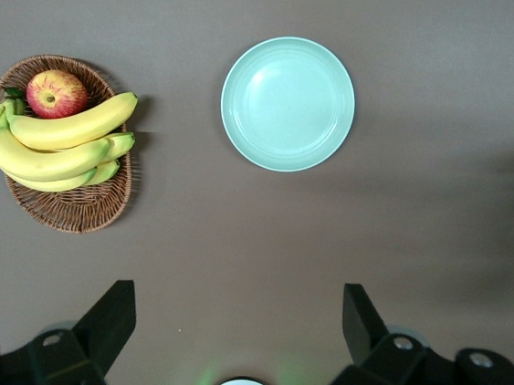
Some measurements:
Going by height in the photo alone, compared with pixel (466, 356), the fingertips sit higher.
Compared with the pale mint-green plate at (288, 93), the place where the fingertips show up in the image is lower.
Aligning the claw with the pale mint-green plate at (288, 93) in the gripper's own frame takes 0.051 m to the right and 0.146 m up.
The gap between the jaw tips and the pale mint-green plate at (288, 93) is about 0.421 m.
